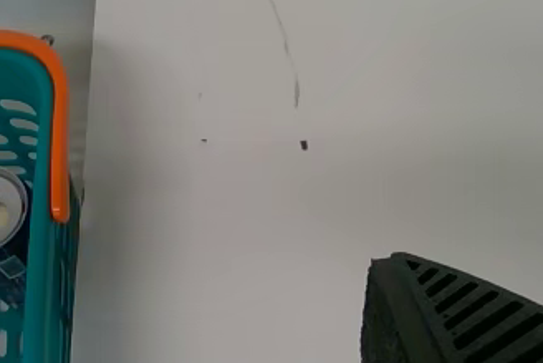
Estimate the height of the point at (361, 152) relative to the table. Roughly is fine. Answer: 0in
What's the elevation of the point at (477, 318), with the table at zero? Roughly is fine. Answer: 9in
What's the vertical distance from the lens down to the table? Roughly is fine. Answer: 13in
